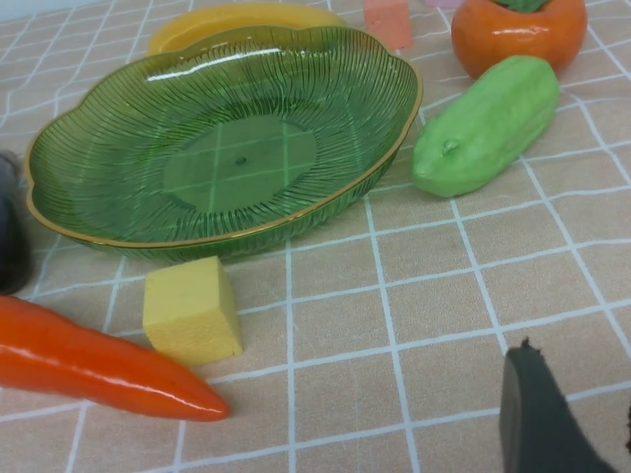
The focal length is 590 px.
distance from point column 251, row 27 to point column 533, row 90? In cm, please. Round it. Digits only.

23

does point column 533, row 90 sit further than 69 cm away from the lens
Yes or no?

no

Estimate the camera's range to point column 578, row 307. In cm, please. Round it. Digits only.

27

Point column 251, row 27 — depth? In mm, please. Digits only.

475

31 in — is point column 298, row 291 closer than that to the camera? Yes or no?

yes

